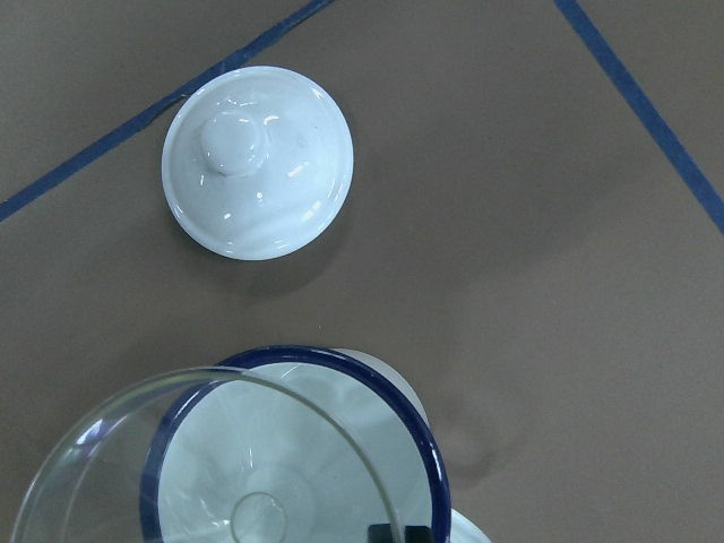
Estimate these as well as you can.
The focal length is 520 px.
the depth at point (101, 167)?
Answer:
Close to 30.8 centimeters.
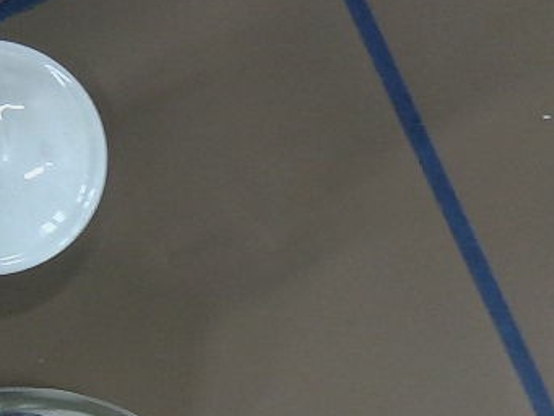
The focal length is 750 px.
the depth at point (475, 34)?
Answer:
Close to 37.9 centimeters.
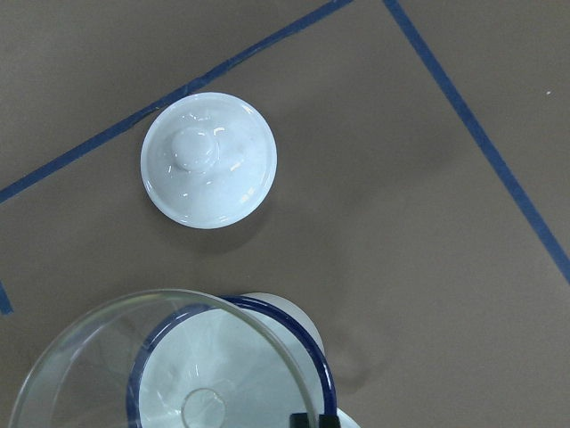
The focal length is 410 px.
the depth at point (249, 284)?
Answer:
Close to 30.7 centimeters.
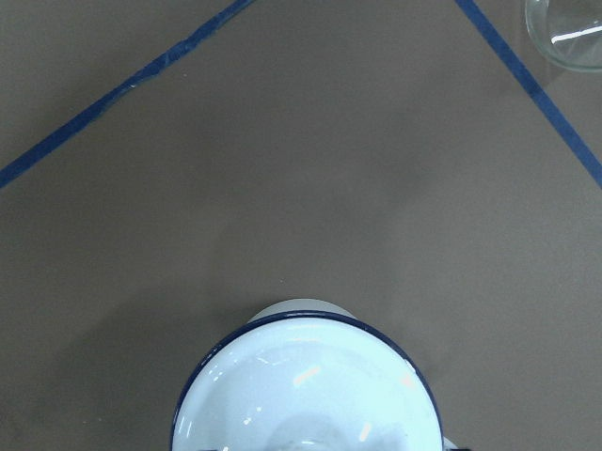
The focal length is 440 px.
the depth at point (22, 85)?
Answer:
Close to 28.0 centimeters.
